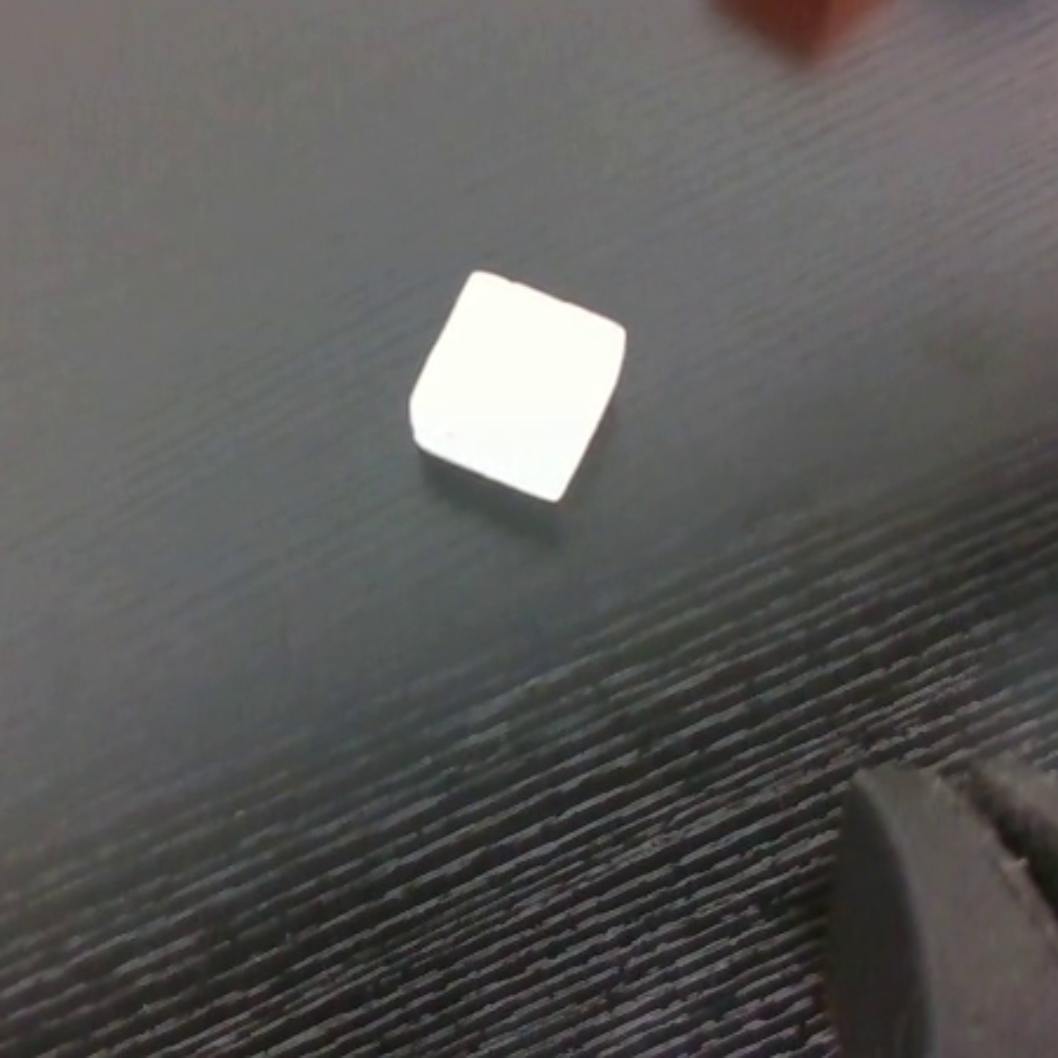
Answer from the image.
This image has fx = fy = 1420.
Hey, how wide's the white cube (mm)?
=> 39 mm.
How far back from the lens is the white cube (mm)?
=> 310 mm.
